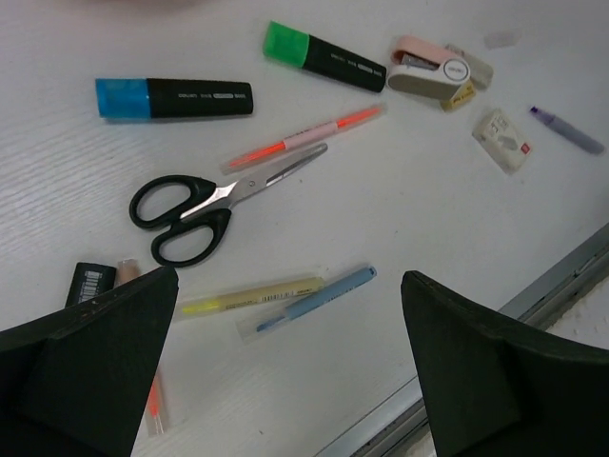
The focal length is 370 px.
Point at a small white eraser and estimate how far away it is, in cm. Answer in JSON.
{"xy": [506, 145], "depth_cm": 34.5}
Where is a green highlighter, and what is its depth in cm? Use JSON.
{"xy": [290, 47], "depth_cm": 28.3}
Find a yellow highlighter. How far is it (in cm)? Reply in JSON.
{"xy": [195, 308], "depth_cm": 26.1}
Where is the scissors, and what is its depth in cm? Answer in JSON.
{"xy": [206, 208], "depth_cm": 26.7}
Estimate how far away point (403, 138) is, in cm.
32.8
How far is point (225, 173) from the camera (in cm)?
27.7
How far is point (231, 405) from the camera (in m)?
0.27
